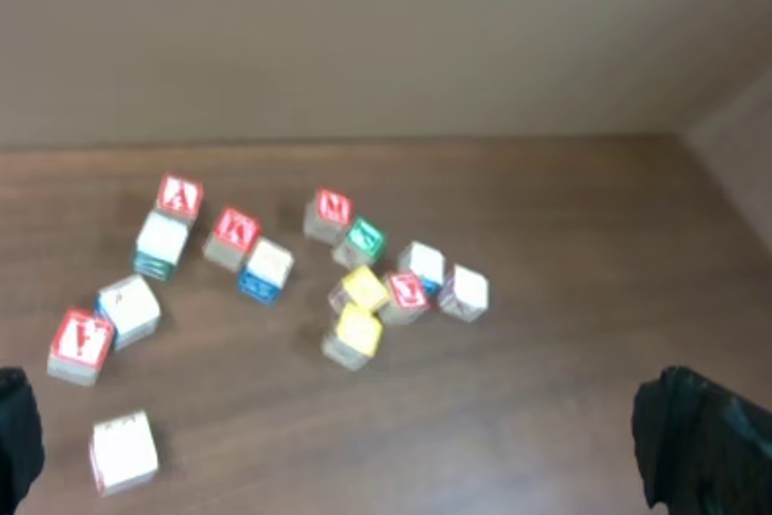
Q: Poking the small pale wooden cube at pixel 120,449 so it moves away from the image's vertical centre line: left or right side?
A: right
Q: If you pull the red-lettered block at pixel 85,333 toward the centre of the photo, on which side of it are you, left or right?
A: right
